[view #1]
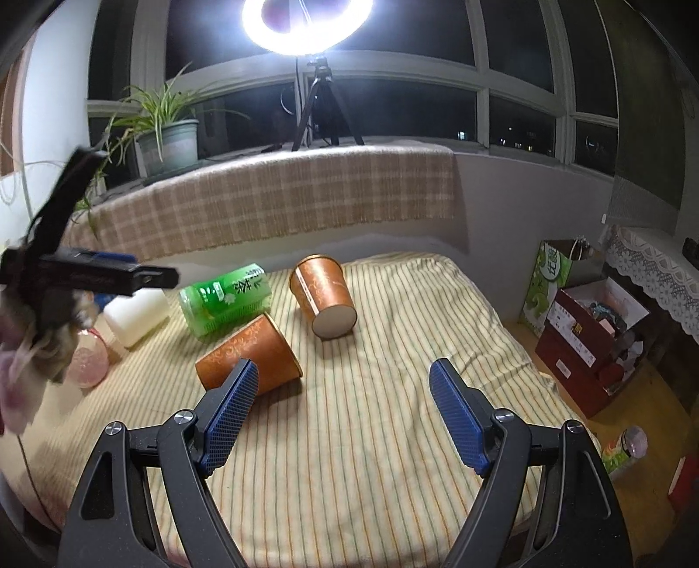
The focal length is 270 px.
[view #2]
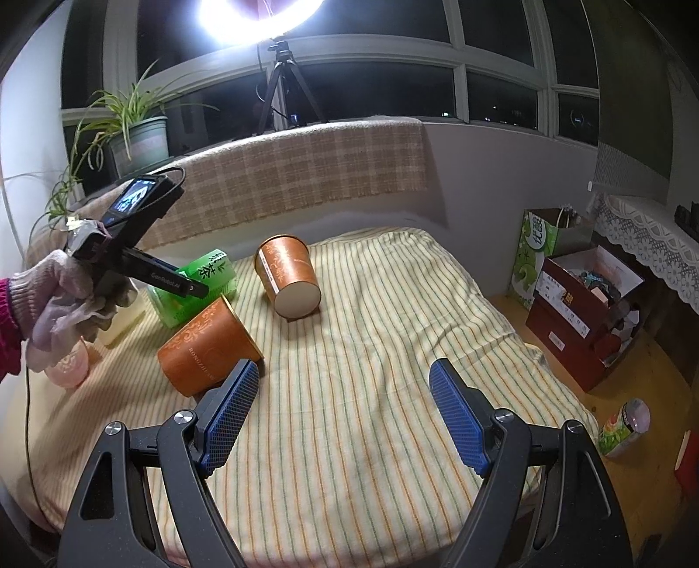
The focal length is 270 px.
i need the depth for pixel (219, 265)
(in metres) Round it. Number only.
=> 0.31
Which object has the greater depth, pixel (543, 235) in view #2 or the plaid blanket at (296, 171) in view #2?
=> pixel (543, 235) in view #2
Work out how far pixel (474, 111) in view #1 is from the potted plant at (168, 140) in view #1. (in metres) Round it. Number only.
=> 1.35
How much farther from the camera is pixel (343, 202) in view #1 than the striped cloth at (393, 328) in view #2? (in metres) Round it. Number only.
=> 0.16
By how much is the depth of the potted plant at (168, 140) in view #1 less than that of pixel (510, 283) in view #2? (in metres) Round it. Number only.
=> 0.26
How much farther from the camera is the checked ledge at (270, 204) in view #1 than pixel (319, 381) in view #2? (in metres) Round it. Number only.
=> 0.18
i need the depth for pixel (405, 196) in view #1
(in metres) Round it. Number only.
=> 0.43
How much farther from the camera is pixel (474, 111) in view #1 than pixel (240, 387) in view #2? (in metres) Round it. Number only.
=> 0.93
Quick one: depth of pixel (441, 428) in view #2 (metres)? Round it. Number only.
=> 0.17
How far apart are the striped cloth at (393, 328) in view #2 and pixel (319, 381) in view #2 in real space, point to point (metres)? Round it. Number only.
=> 0.09
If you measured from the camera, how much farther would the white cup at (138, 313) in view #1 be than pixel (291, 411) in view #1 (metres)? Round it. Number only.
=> 0.07
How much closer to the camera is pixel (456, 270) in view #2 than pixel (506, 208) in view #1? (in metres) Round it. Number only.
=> 0.14
